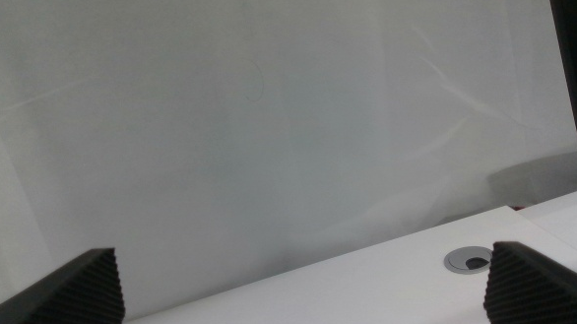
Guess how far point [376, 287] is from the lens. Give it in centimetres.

Roughly 51.7cm

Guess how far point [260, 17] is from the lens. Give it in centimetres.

Roughly 53.9cm

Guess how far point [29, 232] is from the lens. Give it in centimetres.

Roughly 54.5cm

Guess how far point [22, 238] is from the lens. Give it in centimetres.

Roughly 54.5cm

